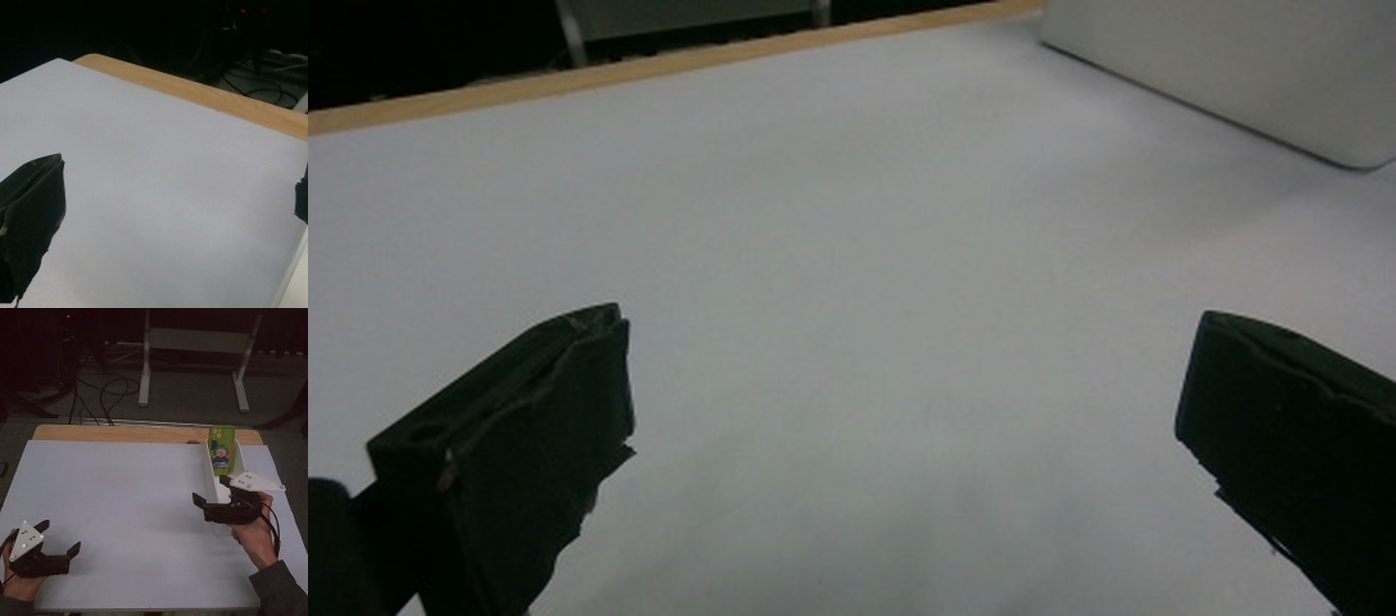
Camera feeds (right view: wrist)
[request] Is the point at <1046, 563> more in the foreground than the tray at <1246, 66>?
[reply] yes
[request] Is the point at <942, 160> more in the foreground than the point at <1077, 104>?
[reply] yes
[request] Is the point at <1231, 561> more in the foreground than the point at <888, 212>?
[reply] yes
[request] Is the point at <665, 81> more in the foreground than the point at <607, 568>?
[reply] no
